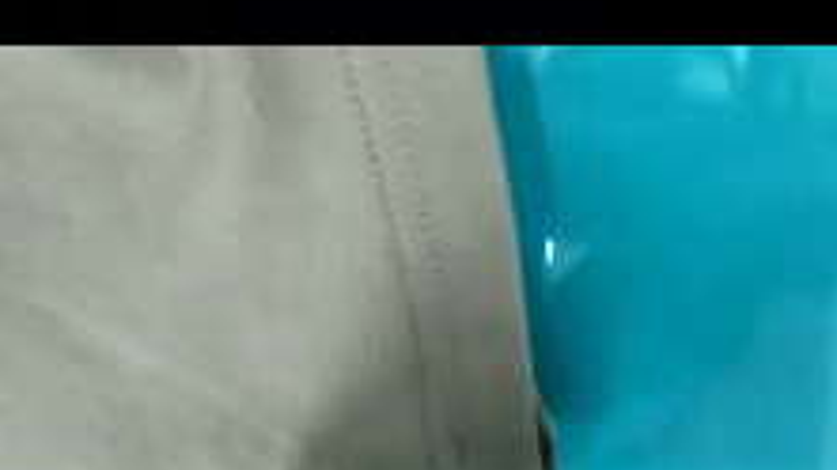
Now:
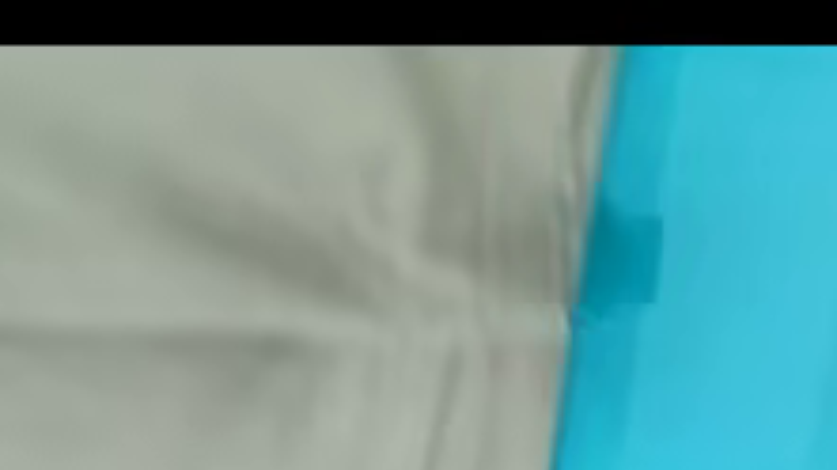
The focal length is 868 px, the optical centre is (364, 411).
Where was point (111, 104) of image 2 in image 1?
out of view
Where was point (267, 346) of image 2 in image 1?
out of view
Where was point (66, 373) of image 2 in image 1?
out of view
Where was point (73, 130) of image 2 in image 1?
out of view
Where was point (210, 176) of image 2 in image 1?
out of view
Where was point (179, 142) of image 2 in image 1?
out of view
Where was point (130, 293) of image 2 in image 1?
out of view
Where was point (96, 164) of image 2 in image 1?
out of view
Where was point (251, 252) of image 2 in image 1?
out of view
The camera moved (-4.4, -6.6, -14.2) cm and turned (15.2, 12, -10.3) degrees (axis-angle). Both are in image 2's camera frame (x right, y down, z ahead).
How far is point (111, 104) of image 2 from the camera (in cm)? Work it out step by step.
Match in image 1: out of view, so can't triangulate
Depth by eye ≈ 24.6 cm
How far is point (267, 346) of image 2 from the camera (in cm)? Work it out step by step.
Match in image 1: out of view, so can't triangulate
Depth by eye ≈ 27.3 cm
